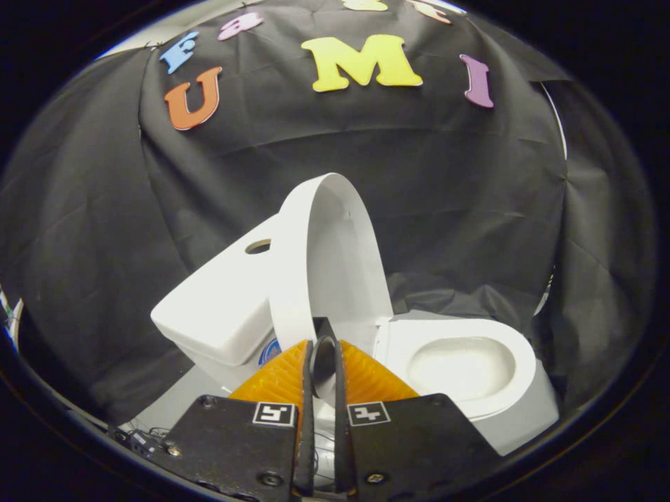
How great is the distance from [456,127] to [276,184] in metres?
0.785

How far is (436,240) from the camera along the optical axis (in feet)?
3.189

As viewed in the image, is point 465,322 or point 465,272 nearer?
point 465,322

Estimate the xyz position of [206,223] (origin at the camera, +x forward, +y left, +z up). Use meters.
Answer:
(0.947, 0.612, 0.155)

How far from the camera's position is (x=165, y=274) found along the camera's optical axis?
2.961ft

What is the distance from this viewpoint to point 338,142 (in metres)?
0.746

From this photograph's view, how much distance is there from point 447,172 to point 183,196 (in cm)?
118.9

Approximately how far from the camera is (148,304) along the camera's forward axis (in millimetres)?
777

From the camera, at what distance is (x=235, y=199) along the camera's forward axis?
882 millimetres

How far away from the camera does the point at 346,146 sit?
756 millimetres

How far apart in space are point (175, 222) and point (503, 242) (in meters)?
1.622

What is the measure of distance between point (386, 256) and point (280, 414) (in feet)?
3.330

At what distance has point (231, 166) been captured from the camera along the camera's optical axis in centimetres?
80.2

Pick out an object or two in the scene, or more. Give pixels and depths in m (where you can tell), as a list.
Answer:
- lid [331, 258]
- tank [219, 307]: 0.197 m
- bowl [463, 362]

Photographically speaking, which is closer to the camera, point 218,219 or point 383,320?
point 383,320

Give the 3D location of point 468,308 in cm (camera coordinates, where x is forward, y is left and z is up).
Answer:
(102.5, -72.8, -35.3)

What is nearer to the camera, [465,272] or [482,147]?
[482,147]

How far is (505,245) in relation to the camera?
0.868 metres
